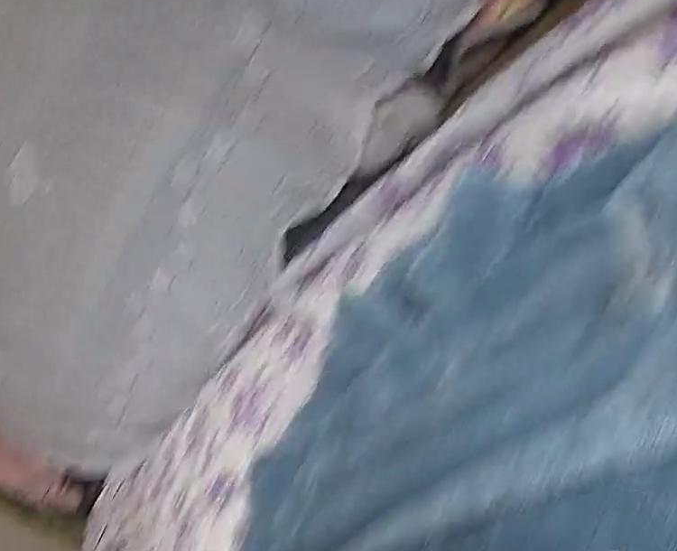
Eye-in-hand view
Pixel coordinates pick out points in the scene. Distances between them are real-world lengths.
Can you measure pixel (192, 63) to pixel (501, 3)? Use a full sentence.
The 3D distance between pixel (192, 63) and pixel (501, 3) comes to 346 mm.
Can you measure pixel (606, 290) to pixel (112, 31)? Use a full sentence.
The 3D distance between pixel (606, 290) and pixel (112, 31) comes to 650 mm.
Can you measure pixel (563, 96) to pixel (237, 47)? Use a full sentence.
The 3D distance between pixel (563, 96) and pixel (237, 47) comes to 404 mm.
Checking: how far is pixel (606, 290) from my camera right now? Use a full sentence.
Along the camera's viewing axis, pixel (606, 290) is 191 mm out.
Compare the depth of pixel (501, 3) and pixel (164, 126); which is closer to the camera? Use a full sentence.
Between pixel (501, 3) and pixel (164, 126), the lens is nearest to pixel (501, 3).
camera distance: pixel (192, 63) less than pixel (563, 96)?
no
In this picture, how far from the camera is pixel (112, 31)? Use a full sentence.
The distance from the camera to pixel (112, 31) is 609 mm.
